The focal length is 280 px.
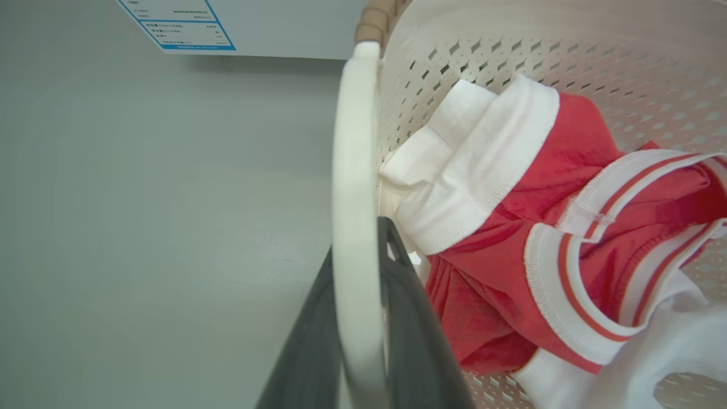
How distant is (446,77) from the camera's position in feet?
0.545

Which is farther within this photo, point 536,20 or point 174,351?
point 174,351

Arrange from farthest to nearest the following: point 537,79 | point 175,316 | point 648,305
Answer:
point 175,316
point 537,79
point 648,305

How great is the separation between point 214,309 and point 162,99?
189 mm

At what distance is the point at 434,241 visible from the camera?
0.547 feet

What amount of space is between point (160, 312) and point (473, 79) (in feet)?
0.935

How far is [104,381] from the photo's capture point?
0.661 ft

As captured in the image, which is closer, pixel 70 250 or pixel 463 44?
pixel 463 44

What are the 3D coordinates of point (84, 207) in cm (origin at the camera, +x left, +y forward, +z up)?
(23.1, 21.8, 0.8)

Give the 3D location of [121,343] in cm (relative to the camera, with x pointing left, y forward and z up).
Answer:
(19.0, 20.8, -9.9)

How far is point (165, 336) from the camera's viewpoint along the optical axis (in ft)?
0.698

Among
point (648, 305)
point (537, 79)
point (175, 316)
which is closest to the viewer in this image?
point (648, 305)

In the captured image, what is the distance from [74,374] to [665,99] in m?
0.469

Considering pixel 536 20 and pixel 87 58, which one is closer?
pixel 536 20

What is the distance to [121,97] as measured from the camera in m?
0.233

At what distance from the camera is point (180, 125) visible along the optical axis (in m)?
0.238

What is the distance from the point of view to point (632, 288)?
0.475ft

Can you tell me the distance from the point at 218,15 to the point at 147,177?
5.62 inches

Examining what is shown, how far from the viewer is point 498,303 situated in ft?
0.453

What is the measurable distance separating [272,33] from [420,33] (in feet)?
0.491

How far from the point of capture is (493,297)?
14.0 cm

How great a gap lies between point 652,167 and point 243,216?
0.281m

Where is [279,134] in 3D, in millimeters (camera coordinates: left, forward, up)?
(76, 248, 74)
